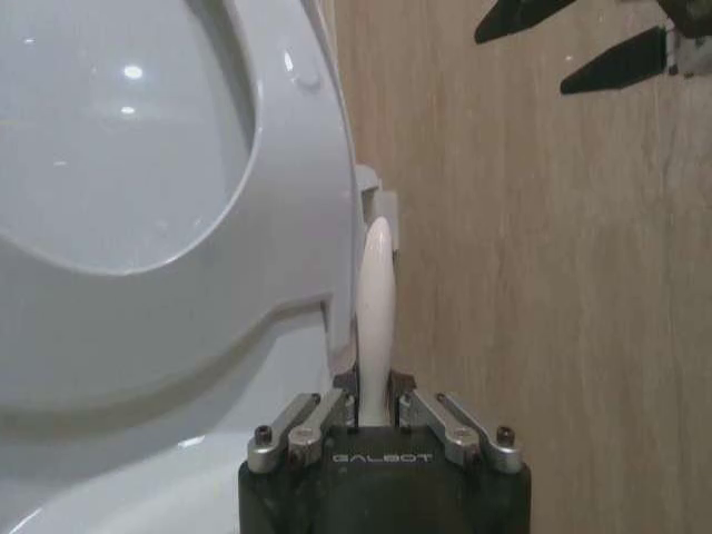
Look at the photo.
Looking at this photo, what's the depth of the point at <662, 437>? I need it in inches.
15.7 inches

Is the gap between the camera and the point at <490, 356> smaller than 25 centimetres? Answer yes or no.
no

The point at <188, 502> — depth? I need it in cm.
24.4 centimetres

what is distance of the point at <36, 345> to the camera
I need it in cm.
20.6 centimetres

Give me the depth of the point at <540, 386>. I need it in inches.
19.9 inches

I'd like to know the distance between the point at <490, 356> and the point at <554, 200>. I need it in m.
0.199 metres

